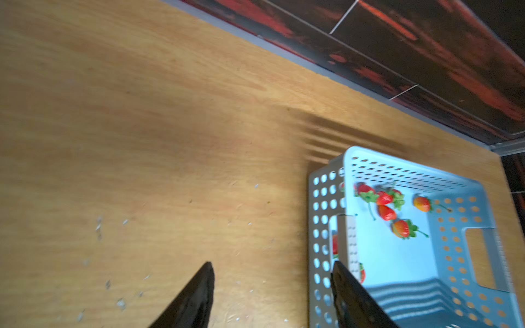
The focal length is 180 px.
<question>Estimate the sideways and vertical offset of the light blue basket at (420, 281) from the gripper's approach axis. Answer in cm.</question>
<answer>25.4 right, 20.9 down</answer>
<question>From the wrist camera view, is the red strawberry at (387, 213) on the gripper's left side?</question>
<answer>No</answer>
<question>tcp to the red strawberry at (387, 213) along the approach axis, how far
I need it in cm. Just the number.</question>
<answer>16.7</answer>
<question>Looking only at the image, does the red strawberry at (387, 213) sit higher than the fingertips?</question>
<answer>Yes</answer>
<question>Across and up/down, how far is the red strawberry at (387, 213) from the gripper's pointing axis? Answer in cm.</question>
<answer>19.5 right, 11.1 down</answer>
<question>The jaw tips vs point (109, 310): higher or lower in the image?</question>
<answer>Higher</answer>
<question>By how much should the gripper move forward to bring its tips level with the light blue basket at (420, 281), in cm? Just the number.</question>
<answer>12.4</answer>
